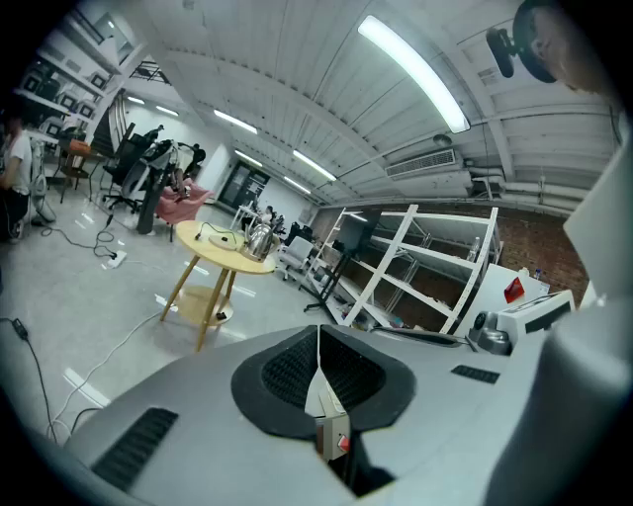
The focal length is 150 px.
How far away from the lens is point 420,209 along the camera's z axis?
2344 mm

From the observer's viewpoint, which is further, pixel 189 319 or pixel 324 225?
pixel 324 225

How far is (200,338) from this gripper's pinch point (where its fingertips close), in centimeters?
96.3

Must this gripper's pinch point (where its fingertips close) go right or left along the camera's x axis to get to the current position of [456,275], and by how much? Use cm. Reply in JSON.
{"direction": "right", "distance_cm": 158.8}

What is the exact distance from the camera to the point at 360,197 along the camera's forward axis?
15.294 ft

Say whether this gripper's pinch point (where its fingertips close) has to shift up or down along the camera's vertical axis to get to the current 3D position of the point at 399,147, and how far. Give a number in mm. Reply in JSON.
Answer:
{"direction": "up", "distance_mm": 1516}

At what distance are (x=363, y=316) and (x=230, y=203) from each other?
588.5cm

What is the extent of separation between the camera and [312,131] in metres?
2.665

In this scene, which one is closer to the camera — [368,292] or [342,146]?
[368,292]

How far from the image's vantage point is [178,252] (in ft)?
4.971

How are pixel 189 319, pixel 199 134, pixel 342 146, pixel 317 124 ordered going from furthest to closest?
pixel 199 134
pixel 342 146
pixel 317 124
pixel 189 319

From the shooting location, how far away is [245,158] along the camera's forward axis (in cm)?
497.1

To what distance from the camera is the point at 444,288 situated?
151.8 cm

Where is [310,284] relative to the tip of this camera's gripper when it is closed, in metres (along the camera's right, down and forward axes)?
(-0.180, 0.697, 3.283)

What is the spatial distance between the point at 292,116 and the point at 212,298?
343.5 cm

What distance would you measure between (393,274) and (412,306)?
0.644 meters

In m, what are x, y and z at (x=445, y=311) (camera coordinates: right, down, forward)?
(1.025, 0.483, 0.932)

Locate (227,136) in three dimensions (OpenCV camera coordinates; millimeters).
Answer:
(-3186, -4103, 4062)

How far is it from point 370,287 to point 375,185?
293.8 cm

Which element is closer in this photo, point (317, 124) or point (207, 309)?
point (207, 309)

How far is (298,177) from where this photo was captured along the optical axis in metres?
5.636

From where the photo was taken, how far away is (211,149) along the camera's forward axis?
3.790 meters

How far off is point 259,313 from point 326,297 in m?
1.191

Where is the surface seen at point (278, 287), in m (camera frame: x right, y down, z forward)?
(-0.653, 0.593, 2.414)

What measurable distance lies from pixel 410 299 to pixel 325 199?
522.5 cm

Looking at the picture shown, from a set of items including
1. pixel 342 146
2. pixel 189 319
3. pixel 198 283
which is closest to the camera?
pixel 189 319

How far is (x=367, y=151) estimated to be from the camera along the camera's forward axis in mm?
2248
